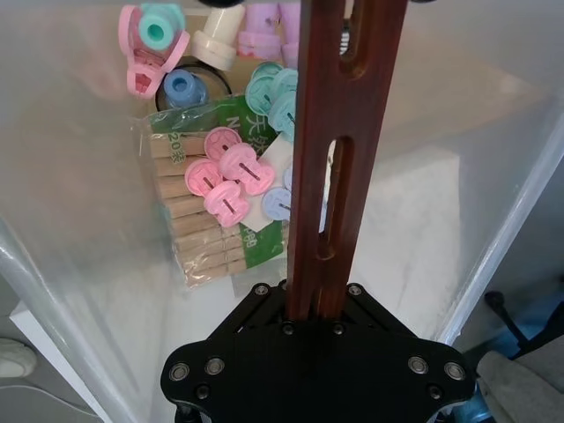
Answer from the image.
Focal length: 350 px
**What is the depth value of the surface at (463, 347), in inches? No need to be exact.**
58 inches

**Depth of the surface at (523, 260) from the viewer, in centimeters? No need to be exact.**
132 centimeters

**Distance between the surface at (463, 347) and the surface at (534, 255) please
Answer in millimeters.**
478 millimeters

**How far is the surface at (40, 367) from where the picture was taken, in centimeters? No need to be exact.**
99 centimeters

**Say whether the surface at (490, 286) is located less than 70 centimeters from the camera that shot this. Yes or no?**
no

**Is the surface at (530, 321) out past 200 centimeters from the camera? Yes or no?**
no

